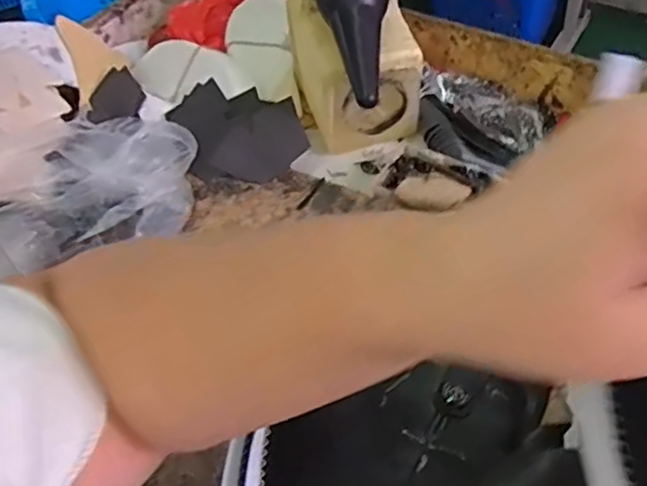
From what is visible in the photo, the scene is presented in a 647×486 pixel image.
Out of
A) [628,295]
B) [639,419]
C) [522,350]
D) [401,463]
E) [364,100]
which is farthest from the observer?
[364,100]

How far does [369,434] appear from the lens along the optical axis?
416mm

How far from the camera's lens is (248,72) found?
70.9 cm

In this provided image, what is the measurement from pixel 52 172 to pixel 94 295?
37.5cm

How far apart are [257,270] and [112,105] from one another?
0.503 meters

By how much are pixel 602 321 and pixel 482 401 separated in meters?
0.298

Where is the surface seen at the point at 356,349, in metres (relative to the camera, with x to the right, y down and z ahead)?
(0.012, 0.036, 0.214)

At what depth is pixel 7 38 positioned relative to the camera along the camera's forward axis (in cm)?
71.2

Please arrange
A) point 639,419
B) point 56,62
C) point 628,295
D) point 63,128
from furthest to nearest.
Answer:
point 56,62 > point 63,128 > point 639,419 > point 628,295

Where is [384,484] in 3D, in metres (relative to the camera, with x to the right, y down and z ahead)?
(0.040, 0.150, 0.398)

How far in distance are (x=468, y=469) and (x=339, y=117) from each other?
36.8 cm

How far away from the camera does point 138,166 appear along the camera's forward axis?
2.016ft

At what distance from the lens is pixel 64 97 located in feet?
2.345

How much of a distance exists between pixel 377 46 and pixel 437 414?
33.5 centimetres

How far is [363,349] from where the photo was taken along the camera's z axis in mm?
213

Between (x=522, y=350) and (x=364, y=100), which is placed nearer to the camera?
(x=522, y=350)

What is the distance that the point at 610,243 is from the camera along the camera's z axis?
14.2 centimetres

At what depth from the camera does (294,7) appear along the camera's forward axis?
637mm

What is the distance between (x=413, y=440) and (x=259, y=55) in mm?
462

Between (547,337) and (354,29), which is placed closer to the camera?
(547,337)

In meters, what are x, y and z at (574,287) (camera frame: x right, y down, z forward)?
(0.061, 0.011, 0.147)

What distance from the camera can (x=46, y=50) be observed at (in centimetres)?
71.8

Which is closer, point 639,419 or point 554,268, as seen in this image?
point 554,268
